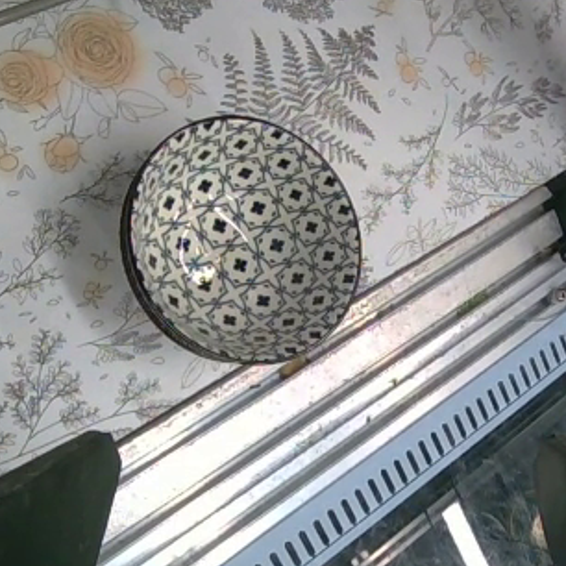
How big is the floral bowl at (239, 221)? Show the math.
Physical size ≈ 11.2 cm
Edges: (241, 117), (241, 361)
Apparent size = 361 − 117 = 244 px
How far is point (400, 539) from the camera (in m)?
0.462
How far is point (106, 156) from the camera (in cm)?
36.6
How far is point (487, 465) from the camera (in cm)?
49.7
